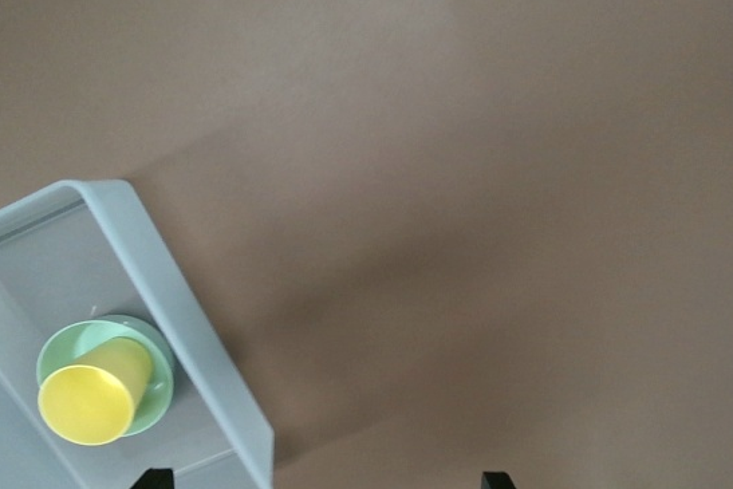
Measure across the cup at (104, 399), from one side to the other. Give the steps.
True size ≈ 7.8 cm
Opposite edges: (79, 357), (125, 433)
Size in the image = √((125 − 79)² + (433 − 357)²) = 89 px
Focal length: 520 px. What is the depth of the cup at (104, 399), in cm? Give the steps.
Distance = focal length × true size ÷ size in the image = 520 × 7.8 ÷ 89 = 45.6 cm
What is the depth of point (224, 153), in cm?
46.9
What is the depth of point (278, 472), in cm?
57.6
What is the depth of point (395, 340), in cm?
53.4
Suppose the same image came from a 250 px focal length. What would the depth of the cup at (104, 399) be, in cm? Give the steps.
Distance = focal length × true size ÷ size in the image = 250 × 7.8 ÷ 89 = 21.9 cm
